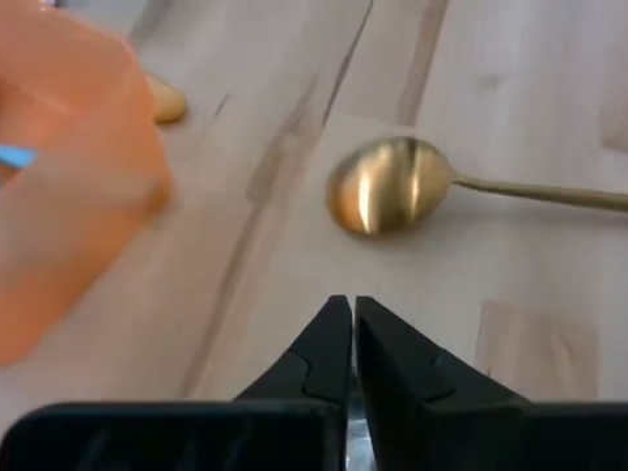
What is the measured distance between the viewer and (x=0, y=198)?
0.118 m

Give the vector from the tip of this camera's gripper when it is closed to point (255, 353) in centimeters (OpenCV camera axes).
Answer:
(-3.2, 2.5, 5.0)

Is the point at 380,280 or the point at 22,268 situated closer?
the point at 22,268

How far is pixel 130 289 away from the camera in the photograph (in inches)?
6.80

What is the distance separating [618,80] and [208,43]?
22.5 centimetres

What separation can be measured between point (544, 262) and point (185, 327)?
0.148 meters

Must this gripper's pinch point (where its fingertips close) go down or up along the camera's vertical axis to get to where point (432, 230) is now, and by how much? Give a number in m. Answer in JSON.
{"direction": "up", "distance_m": 0.022}

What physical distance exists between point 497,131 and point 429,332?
0.363 feet

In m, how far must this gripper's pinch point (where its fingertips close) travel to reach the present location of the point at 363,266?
0.067

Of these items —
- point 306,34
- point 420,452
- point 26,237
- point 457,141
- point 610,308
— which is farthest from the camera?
point 306,34

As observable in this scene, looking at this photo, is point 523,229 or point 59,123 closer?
point 523,229

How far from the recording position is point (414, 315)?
0.164 m

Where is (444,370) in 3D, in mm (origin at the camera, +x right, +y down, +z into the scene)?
(21, 21, 67)

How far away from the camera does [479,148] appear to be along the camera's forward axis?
0.204 meters

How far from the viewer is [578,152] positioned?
20.1cm

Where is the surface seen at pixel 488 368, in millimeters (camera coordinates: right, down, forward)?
(64, 49, 154)

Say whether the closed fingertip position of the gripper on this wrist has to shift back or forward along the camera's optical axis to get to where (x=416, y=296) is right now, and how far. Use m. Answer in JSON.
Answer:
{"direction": "forward", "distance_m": 0.059}

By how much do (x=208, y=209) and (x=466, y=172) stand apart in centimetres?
12.0

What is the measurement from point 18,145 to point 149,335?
12.7cm

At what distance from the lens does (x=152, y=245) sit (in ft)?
0.599

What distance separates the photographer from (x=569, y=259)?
0.571 feet

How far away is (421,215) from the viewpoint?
0.587 ft

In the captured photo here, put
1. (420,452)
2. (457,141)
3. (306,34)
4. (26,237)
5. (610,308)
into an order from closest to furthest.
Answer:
(420,452)
(26,237)
(610,308)
(457,141)
(306,34)

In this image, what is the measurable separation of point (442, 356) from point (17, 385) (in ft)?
0.528

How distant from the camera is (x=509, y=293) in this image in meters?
0.168

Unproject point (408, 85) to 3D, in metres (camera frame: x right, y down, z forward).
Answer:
(0.050, -0.079, 0.225)
